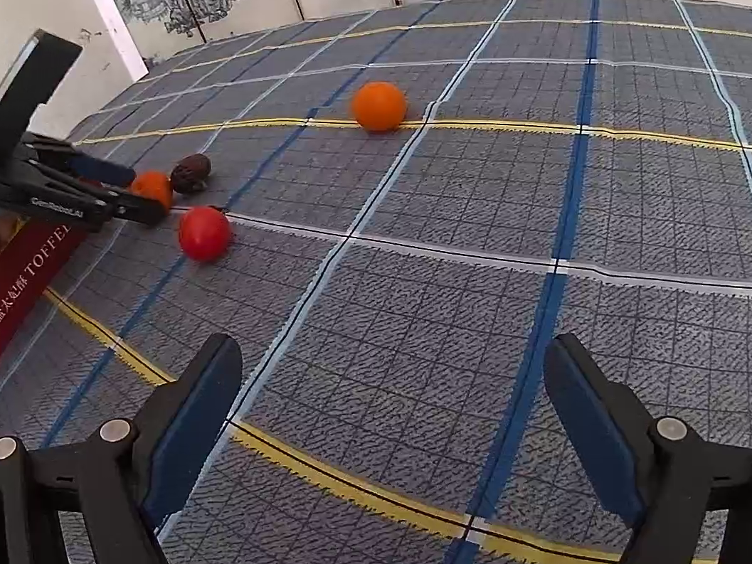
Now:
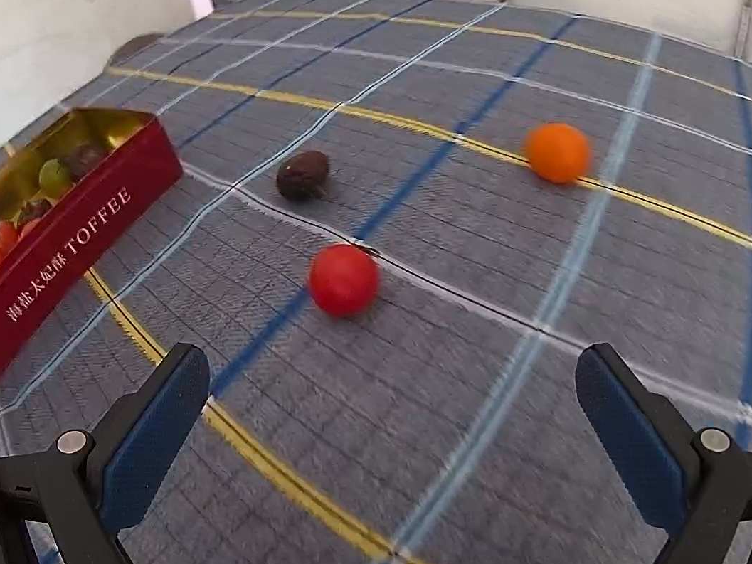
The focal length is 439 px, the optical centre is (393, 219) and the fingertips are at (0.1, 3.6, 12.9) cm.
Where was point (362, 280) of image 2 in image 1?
[213, 230]
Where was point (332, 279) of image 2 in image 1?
[193, 234]
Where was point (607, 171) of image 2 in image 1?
[430, 111]
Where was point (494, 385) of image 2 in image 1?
[309, 282]
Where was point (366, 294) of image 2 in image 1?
[217, 239]
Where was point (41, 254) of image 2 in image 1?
[7, 279]
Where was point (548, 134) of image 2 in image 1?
[366, 93]
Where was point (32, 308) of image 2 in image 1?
[5, 321]
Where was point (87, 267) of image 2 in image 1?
[45, 284]
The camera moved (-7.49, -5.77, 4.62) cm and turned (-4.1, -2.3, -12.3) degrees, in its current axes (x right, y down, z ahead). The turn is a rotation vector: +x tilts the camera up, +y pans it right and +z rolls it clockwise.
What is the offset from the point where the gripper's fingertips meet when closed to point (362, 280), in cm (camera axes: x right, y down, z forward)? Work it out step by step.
Match in image 1: (213, 230)
Lens distortion: too large to triangulate
Depth by eye: about 18.3 cm
Right of the camera = (x - centre x) * depth / focal length = (362 - 393) * 18.3 / 439 = -1.3 cm
Down from the camera = (y - centre y) * depth / focal length = (280 - 219) * 18.3 / 439 = 2.5 cm
From the fingertips = (right, down, depth) - fingertips = (-1.3, 2.5, 18.3) - (0.1, 3.6, 12.9) = (-1.4, -1.1, 5.4) cm
Between the fingers? no
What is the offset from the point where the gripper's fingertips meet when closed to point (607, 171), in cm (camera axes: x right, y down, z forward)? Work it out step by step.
Match in image 1: (430, 111)
Lens distortion: too large to triangulate
Depth by eye: about 24.5 cm
Right of the camera: about 13.1 cm
Down from the camera: about -3.0 cm
From the fingertips = (right, down, depth) - fingertips = (13.1, -3.0, 24.5) - (0.1, 3.6, 12.9) = (13.0, -6.6, 11.6) cm
Between the fingers? no
